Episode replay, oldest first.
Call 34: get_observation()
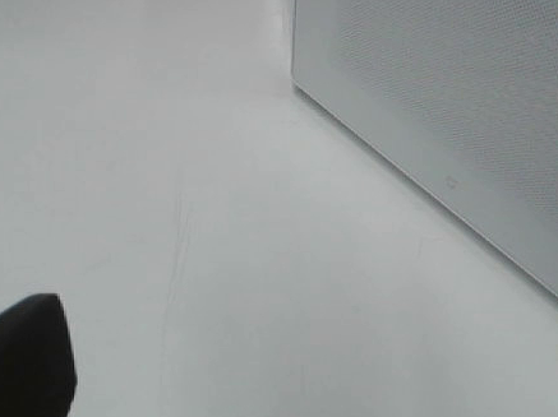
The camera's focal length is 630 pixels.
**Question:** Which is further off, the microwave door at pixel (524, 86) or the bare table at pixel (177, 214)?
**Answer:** The bare table is further away.

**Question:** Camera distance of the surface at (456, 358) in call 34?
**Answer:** I'd say 39.6 cm.

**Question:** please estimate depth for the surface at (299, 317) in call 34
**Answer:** 41.4 cm from the camera.

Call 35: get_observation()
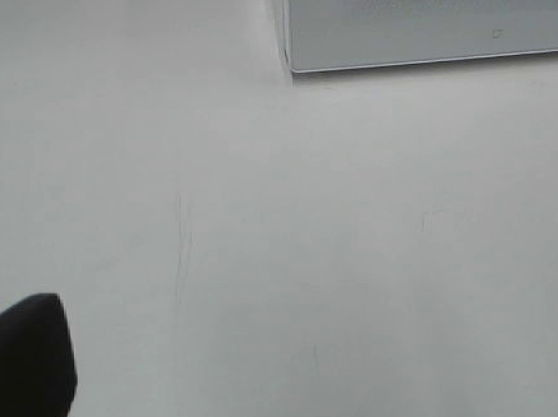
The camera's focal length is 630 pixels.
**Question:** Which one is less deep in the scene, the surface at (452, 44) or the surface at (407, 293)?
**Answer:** It's the surface at (407, 293).

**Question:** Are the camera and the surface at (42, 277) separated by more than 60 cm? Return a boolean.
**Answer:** False

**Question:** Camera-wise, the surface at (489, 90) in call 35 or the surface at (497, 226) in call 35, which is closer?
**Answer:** The surface at (497, 226) in call 35 is closer to the camera.

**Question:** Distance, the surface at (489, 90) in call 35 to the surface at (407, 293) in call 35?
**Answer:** 22.0 cm or so.

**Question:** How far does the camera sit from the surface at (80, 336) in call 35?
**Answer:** Approximately 41.3 cm.

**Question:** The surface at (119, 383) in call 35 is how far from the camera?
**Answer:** Roughly 39.2 cm from the viewpoint.

